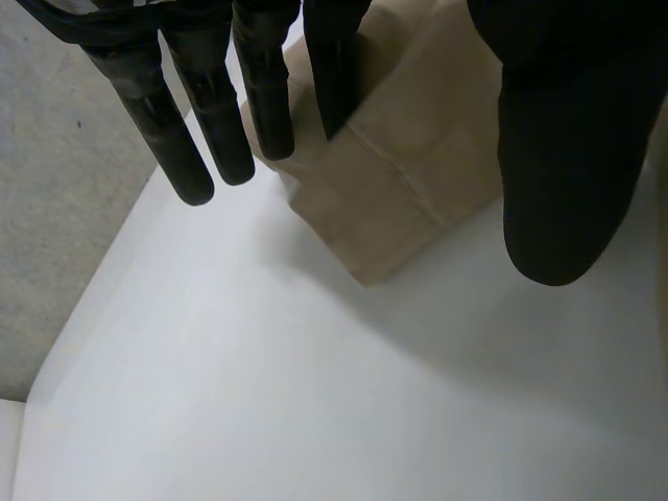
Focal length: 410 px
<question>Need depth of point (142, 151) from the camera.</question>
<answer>Depth: 54.5 cm.</answer>
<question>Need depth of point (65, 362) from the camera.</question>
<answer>Depth: 47.4 cm.</answer>
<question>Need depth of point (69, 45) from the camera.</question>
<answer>Depth: 47.5 cm.</answer>
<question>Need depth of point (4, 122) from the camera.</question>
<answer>Depth: 46.2 cm.</answer>
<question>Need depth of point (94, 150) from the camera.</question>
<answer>Depth: 51.6 cm.</answer>
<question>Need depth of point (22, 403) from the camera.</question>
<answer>Depth: 53.7 cm.</answer>
